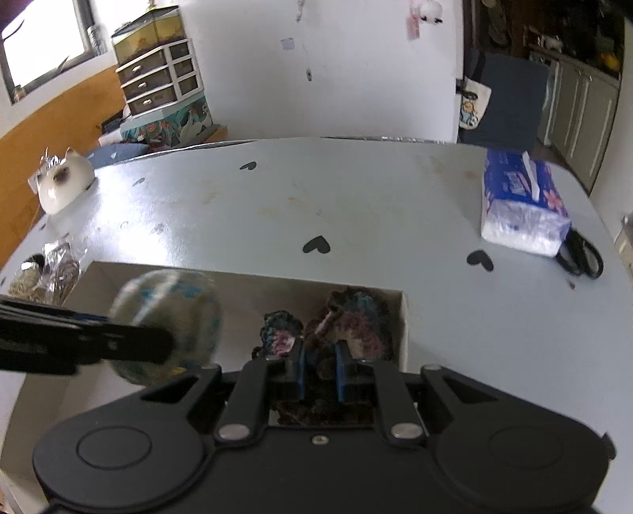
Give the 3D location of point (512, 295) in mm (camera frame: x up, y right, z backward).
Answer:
(-18, 164, -217)

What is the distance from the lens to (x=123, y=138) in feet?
3.522

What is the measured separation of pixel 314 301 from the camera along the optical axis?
20.1cm

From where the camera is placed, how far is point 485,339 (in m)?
0.197

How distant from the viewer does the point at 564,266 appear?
0.221m

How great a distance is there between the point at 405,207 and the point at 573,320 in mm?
213

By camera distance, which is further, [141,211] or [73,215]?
[73,215]

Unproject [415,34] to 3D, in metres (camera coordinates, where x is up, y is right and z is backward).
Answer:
(0.897, 0.345, -0.787)

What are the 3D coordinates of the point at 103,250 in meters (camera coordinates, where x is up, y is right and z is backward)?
(0.036, -0.329, -0.351)

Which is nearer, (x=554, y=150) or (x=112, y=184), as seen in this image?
(x=112, y=184)

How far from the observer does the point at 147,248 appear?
33.4cm

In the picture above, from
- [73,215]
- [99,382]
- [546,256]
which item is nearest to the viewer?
[99,382]

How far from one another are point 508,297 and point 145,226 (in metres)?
0.453

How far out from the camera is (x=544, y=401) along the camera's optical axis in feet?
0.503

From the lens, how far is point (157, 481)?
3.6 centimetres

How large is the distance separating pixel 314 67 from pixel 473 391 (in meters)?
1.286

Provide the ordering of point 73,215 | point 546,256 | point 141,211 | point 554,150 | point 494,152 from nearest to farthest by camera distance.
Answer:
1. point 546,256
2. point 494,152
3. point 141,211
4. point 73,215
5. point 554,150

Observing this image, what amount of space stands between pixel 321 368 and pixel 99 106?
1.770m

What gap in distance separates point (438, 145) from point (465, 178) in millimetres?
99

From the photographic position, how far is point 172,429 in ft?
0.170

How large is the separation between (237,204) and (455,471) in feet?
1.208

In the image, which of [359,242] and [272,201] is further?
[272,201]

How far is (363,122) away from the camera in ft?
3.748
